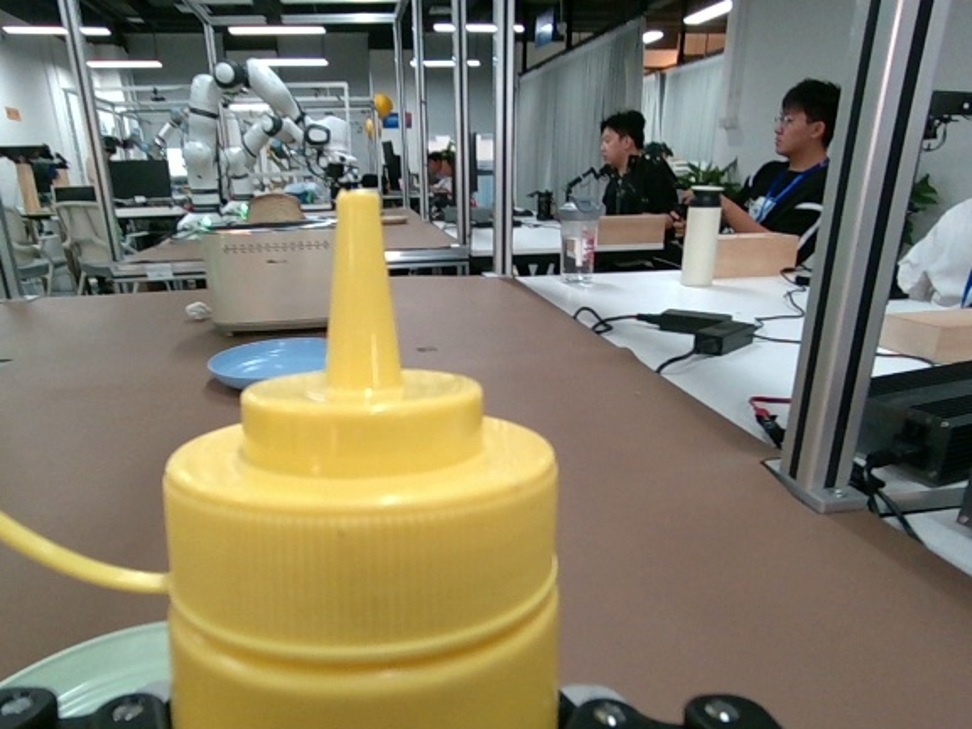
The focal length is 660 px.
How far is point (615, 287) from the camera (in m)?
1.474
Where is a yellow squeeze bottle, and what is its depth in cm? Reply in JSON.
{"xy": [361, 530], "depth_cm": 7.3}
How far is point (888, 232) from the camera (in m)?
0.457
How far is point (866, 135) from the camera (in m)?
0.439
